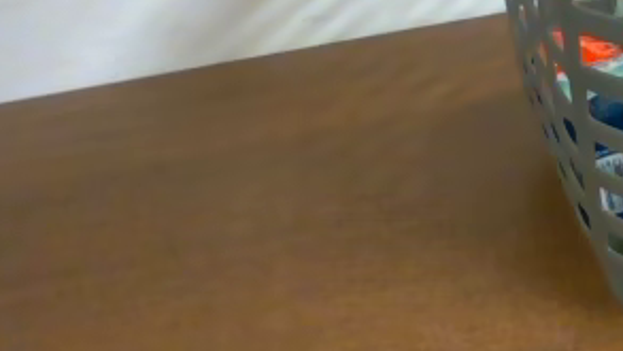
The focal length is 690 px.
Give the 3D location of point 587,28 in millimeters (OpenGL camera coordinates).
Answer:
(88, 47, -209)

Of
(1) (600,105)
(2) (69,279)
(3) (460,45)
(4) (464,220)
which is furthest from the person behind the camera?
(3) (460,45)

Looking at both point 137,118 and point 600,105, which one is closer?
point 600,105

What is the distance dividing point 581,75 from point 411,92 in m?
0.296

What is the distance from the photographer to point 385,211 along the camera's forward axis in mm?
409

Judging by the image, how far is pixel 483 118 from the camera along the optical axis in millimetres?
464

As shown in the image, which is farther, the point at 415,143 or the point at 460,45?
the point at 460,45

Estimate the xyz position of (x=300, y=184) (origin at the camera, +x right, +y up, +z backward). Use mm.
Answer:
(-5, -5, -455)

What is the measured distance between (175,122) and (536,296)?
33.9 cm

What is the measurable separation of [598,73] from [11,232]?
0.400 m

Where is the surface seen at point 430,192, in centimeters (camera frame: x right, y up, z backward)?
(7.2, -1.0, -41.1)

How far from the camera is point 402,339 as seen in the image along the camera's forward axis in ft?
1.069

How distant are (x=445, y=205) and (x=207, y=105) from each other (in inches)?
9.94

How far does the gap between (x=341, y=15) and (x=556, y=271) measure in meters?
0.352

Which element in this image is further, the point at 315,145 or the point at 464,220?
the point at 315,145

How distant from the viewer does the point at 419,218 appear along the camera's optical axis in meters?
0.395

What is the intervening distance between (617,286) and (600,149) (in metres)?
0.079

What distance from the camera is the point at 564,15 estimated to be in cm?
21.5

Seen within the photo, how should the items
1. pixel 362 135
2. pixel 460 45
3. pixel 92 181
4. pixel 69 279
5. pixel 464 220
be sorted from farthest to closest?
pixel 460 45
pixel 92 181
pixel 362 135
pixel 69 279
pixel 464 220

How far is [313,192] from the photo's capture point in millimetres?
442

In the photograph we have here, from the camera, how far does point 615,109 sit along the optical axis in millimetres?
236

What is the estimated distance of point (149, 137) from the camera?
55.7 centimetres

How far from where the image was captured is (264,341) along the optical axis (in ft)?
1.148
